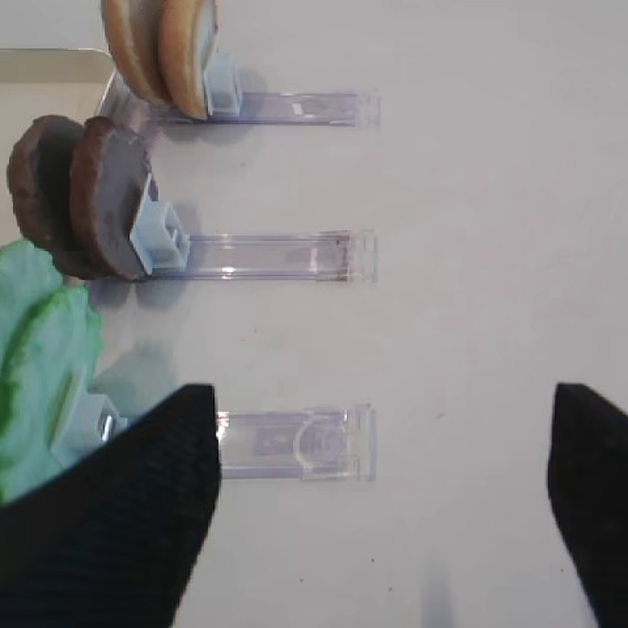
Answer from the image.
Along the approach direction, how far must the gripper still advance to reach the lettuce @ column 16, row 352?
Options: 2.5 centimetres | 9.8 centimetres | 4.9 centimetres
9.8 centimetres
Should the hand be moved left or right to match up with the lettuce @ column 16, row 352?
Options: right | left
left
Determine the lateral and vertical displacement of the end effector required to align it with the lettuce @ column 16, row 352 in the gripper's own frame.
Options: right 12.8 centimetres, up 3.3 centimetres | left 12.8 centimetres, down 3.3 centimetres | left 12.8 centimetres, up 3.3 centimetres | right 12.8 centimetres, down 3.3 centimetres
left 12.8 centimetres, down 3.3 centimetres
